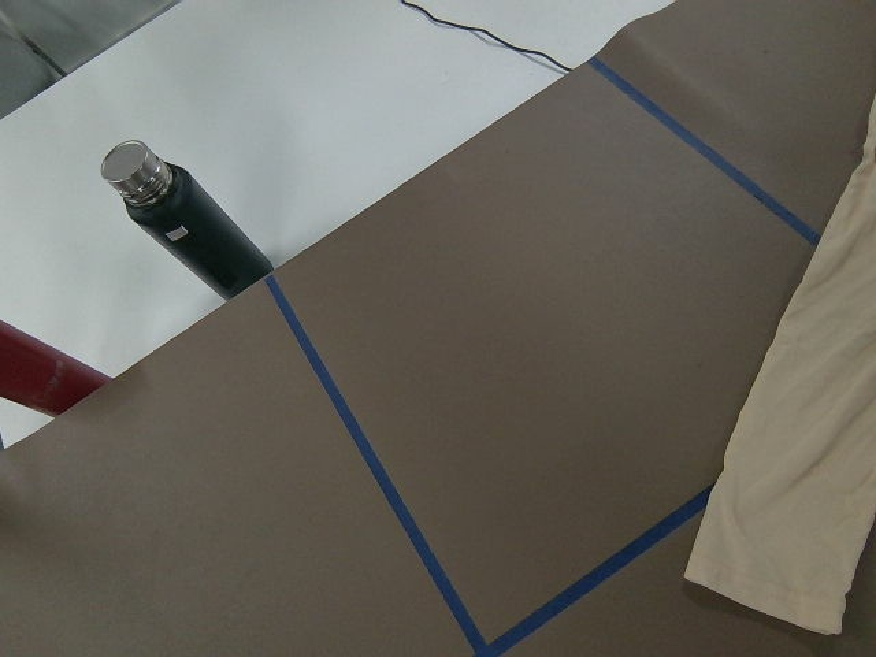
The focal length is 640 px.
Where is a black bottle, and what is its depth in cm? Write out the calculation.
Location: (166, 199)
Edge pixels: (159, 243), (207, 194)
Span in pixels = √((207 - 159)² + (243 - 194)²) = 69 px
True span ≈ 6.8 cm
Distance = focal length × true span / span in pixels = 640 × 6.8 / 69 = 63.1 cm
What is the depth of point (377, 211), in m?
0.640
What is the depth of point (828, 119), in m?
0.562
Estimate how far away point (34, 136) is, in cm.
100.8
